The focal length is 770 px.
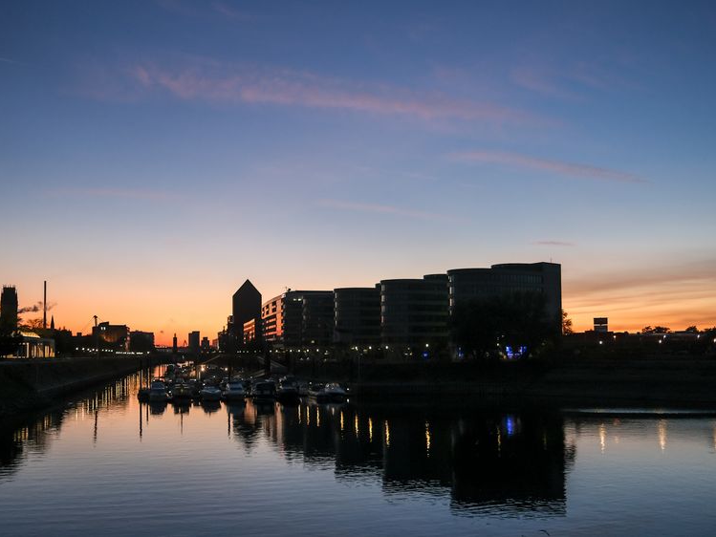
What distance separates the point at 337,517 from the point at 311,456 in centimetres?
2396

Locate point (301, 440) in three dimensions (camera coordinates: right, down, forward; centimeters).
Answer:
(-543, 1658, 7369)

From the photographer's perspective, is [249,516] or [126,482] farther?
[126,482]

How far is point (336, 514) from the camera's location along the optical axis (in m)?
39.5

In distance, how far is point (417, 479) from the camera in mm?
51395

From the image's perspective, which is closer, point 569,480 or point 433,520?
point 433,520

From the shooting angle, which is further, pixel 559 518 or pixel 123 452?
pixel 123 452

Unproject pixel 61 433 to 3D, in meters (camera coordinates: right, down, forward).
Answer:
(-30.38, 16.93, 77.58)

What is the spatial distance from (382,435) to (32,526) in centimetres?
4788

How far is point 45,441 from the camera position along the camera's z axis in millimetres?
70195

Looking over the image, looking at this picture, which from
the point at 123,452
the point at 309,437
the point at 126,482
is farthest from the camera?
the point at 309,437

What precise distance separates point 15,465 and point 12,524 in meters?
20.7

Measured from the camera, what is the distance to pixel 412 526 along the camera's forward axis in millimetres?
37004

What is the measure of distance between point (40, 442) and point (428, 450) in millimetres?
35267

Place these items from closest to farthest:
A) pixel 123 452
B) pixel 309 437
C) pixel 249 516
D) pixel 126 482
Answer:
pixel 249 516 < pixel 126 482 < pixel 123 452 < pixel 309 437

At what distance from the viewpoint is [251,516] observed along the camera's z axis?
1501 inches

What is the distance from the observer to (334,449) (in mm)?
67470

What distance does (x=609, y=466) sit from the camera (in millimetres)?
57117

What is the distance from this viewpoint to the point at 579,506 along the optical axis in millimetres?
42427

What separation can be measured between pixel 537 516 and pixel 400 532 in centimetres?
829

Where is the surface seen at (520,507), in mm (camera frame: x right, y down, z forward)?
(8727, 12911, 41926)

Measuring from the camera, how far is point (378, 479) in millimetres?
51178

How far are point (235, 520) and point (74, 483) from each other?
1548cm
